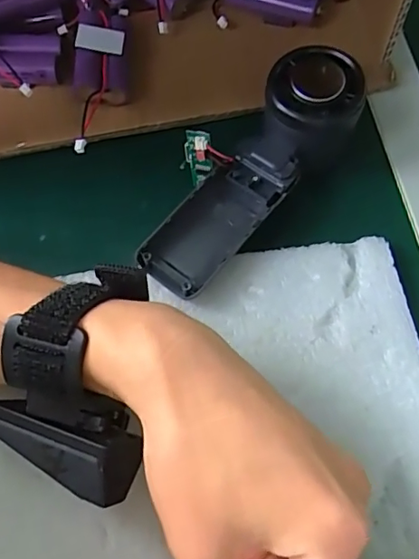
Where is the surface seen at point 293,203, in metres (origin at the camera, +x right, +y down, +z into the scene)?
(0.051, -0.047, 0.325)

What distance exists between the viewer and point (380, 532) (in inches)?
9.87

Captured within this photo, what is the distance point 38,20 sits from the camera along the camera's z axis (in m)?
0.367

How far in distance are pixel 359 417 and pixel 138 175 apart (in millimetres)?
207

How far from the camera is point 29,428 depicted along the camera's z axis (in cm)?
22.7

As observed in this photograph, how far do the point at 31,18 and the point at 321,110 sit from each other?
0.218m

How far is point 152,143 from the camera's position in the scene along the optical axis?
1.151 ft

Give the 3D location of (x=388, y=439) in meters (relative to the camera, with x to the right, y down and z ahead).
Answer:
(0.089, 0.079, 0.264)

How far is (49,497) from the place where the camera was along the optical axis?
25.1 centimetres

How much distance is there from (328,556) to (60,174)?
0.278 meters

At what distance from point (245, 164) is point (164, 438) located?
0.598 feet

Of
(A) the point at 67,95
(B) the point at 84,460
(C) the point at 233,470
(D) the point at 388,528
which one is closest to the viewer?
(C) the point at 233,470

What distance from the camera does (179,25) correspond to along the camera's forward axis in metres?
0.383

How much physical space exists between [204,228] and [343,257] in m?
0.081

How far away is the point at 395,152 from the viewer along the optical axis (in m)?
0.341

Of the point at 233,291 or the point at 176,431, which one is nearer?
the point at 176,431

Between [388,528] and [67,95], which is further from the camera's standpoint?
[67,95]

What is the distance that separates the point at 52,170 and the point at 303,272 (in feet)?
0.588

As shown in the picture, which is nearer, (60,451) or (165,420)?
(165,420)

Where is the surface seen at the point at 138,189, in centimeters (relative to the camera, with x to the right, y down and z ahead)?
(-4.8, -6.1, 35.8)

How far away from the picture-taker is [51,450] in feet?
0.732

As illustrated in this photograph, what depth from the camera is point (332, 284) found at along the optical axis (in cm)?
29.7

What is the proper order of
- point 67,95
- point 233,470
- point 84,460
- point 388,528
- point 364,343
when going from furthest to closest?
1. point 67,95
2. point 364,343
3. point 388,528
4. point 84,460
5. point 233,470
